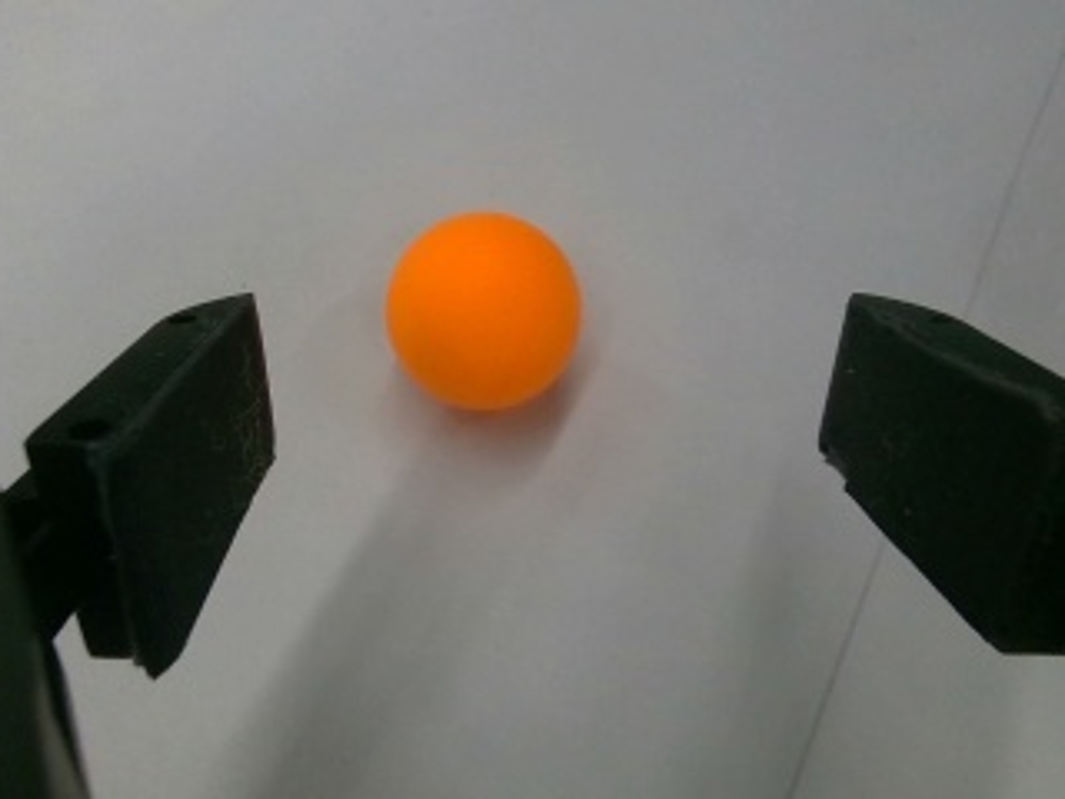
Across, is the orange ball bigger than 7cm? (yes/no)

no

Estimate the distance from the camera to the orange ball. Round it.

13cm

